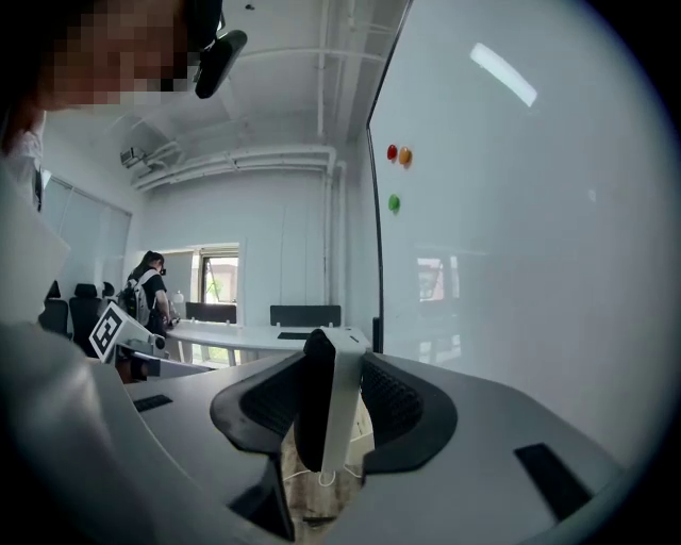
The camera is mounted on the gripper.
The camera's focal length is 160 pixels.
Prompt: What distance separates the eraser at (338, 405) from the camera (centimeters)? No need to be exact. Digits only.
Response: 10

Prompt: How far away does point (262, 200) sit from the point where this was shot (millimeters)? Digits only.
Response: 1920

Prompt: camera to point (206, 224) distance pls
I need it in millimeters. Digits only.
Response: 1817

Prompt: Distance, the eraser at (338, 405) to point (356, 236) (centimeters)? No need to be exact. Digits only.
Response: 197

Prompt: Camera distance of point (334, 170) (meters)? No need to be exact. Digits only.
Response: 1.97

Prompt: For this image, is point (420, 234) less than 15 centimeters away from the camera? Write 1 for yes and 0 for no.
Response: 0

